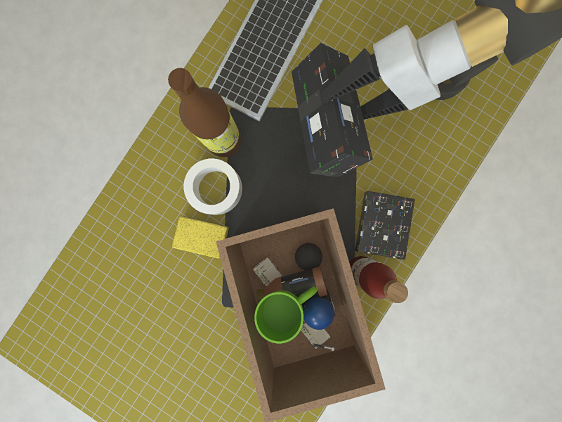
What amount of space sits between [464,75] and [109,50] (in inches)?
66.88

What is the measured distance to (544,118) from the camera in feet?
5.34

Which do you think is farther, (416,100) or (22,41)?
(22,41)

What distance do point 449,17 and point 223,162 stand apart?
1.918 feet

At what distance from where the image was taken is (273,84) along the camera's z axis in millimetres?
711

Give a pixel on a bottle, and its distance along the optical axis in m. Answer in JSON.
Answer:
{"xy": [296, 284], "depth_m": 0.606}

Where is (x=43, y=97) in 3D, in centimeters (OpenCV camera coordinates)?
(-119.3, -56.9, 166.7)

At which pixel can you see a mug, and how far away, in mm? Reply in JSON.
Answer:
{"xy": [281, 315], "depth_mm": 594}

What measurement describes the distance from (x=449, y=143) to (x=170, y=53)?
1.47 metres

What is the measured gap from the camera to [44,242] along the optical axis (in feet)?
5.37

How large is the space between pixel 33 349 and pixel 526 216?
1959 mm

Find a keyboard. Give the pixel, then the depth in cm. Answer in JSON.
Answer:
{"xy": [263, 53], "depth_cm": 71.1}

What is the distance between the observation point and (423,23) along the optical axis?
0.73 m

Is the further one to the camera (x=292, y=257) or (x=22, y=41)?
(x=22, y=41)

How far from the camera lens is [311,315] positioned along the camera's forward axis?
22.80 inches

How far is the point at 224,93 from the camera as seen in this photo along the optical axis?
0.71 meters

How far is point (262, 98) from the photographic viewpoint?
70.7 centimetres

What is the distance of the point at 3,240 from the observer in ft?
5.38

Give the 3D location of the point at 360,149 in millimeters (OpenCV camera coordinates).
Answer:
(117, -90, 488)

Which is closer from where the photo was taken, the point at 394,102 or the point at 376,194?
the point at 394,102
